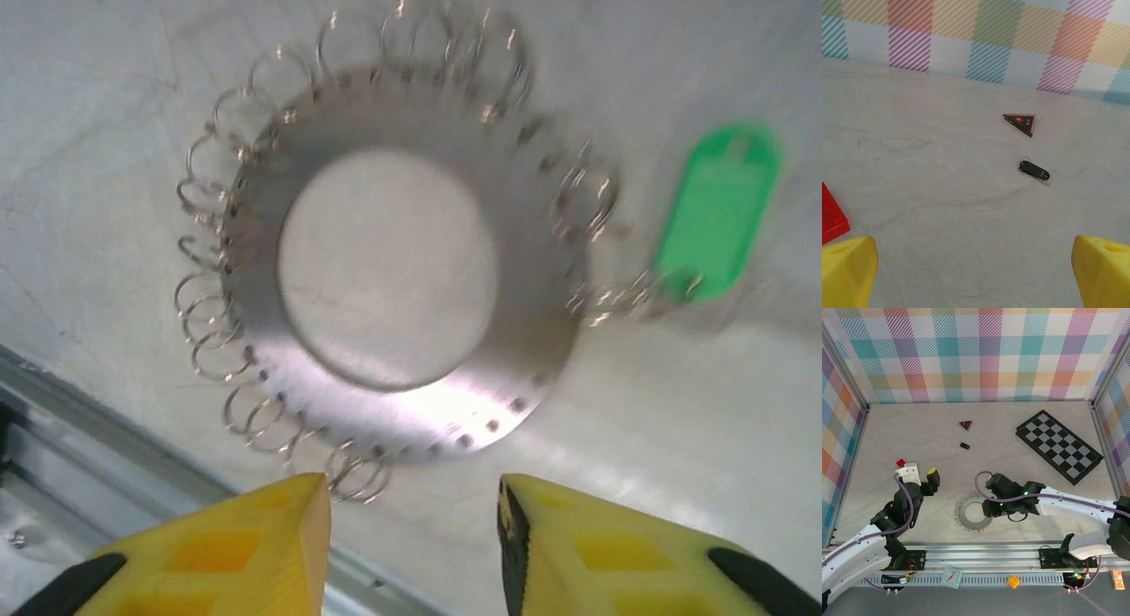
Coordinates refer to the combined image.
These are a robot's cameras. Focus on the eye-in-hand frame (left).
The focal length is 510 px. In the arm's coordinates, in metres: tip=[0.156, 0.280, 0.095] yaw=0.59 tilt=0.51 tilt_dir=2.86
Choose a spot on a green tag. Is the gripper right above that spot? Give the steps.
Green tag: pixel (717, 212)
Where the gripper would land: (497, 395)
Offset right in the picture: about 0.063 m
Offset up in the picture: about 0.058 m
Picture right, in the arm's axes = (cos(yaw), sin(yaw)) = (cos(0.59), sin(0.59)) = (0.831, 0.556)
Picture up, in the arm's axes = (-sin(yaw), cos(yaw)) = (-0.556, 0.831)
Move = offset right * picture right + offset up * picture up = 0.063 * (0.831, 0.556) + 0.058 * (-0.556, 0.831) = (0.020, 0.083) m
Goal = tip + move = (0.156, 0.280) + (0.020, 0.083) = (0.176, 0.363) m
Length of the move = sqrt(0.020^2 + 0.083^2) = 0.085 m
Lined up (within 0.02 m)? 0.085 >= 0.02, so no
